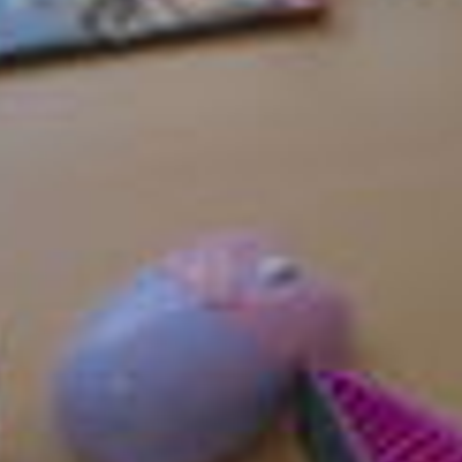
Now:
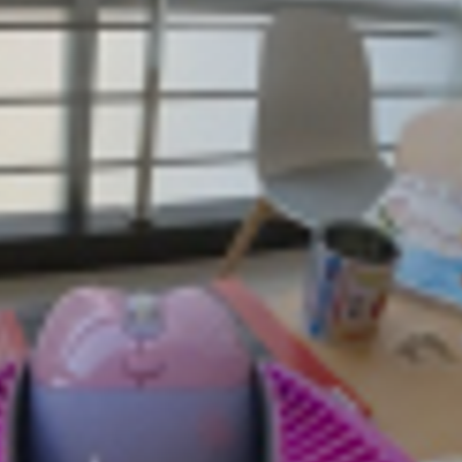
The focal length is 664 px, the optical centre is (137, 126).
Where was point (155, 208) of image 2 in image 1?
out of view
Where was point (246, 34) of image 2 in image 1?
out of view
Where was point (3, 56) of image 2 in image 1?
out of view
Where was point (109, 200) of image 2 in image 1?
out of view
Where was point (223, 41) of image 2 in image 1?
out of view
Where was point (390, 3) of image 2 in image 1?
out of view
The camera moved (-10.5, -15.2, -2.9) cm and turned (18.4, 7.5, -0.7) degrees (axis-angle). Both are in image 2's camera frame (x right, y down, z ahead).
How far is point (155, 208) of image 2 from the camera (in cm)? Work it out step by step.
In image 1: out of view, so can't triangulate
Depth ≈ 202.8 cm
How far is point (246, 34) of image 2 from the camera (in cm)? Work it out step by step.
In image 1: out of view, so can't triangulate
Depth ≈ 194.8 cm
